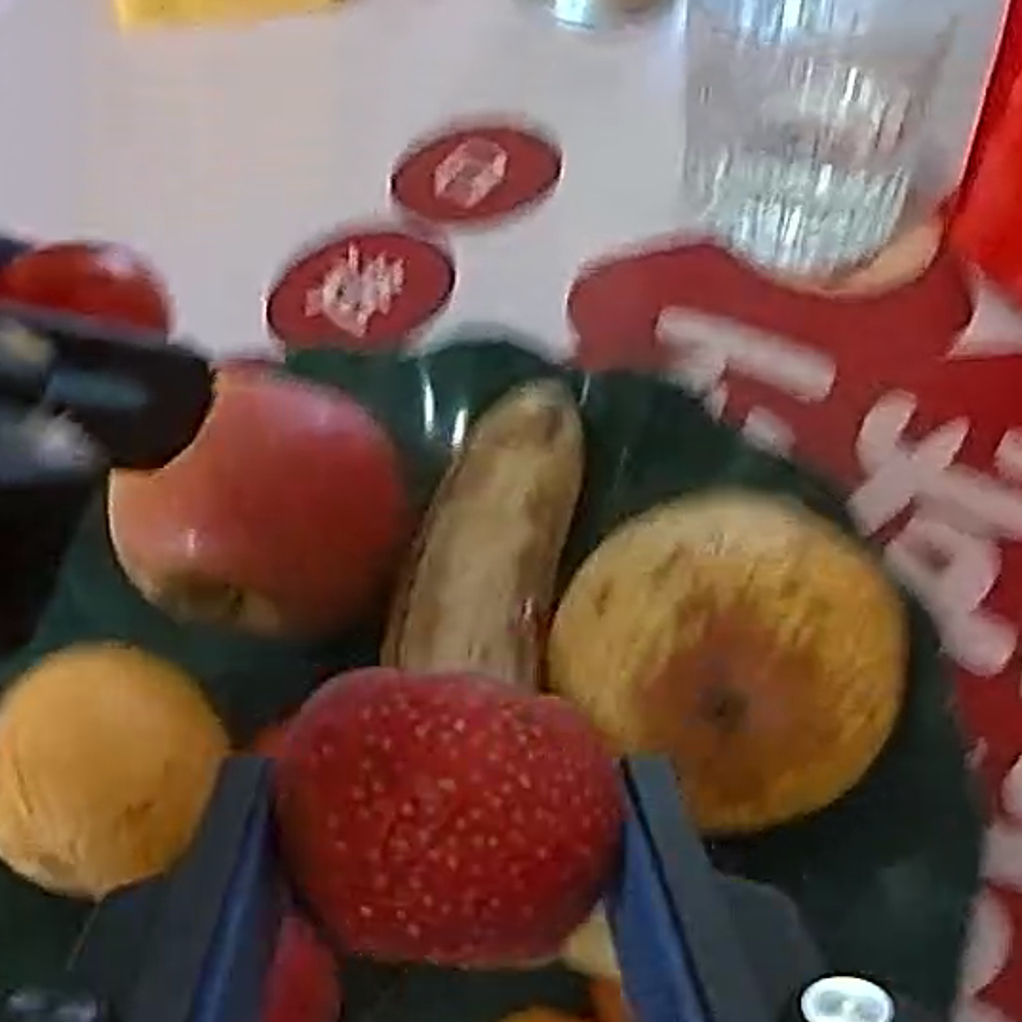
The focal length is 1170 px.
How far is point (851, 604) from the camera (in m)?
0.211
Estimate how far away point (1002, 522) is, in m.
0.291
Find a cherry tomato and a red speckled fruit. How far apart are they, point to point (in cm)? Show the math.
Cherry tomato: at (82, 278), depth ≈ 16.0 cm
Red speckled fruit: at (453, 819), depth ≈ 9.9 cm
Offset across the image ≈ 7.9 cm
Depth offset = 16.0 - 9.9 = 6.1 cm
Straight-line distance = √(offset across the image² + depth offset²) = √(7.9² + 6.1²) = 10.0 cm
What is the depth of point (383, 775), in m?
0.102
